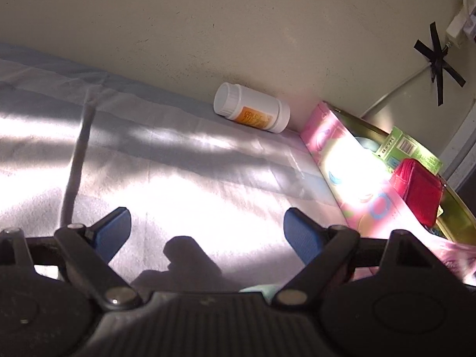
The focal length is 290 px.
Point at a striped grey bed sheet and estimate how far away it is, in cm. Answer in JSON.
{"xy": [19, 135], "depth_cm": 20.7}
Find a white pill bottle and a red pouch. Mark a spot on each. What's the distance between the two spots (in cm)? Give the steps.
White pill bottle: pixel (252, 113), depth ~ 38.8 cm
Red pouch: pixel (417, 192), depth ~ 29.7 cm
Offset in the image plane ~ 23.5 cm
Depth offset = 38.8 - 29.7 = 9.1 cm
Straight-line distance = sqrt(offset in the image plane**2 + depth offset**2) = sqrt(23.5**2 + 9.1**2) = 25.2 cm
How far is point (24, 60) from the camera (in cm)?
30.7
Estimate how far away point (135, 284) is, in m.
0.153
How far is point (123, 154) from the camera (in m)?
0.245
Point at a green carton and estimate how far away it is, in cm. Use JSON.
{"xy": [408, 149], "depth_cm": 35.5}
